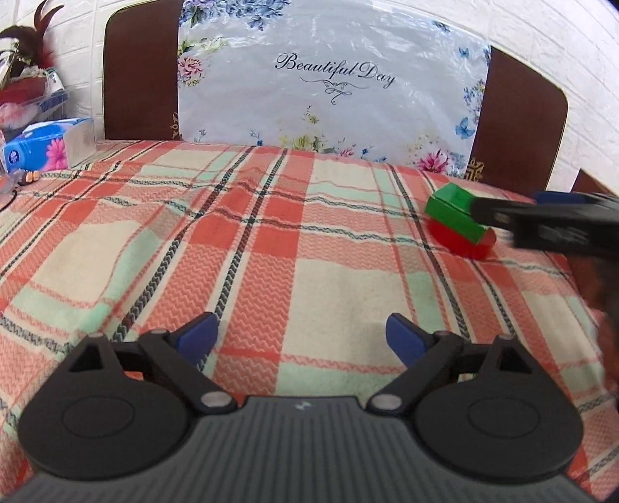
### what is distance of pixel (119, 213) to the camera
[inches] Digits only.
8.4

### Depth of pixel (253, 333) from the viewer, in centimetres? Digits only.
14.6

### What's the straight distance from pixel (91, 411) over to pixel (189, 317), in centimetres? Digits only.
10.3

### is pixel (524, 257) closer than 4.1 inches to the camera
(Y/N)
N

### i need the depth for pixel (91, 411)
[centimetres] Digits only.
4.5

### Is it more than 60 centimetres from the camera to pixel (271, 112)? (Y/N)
N

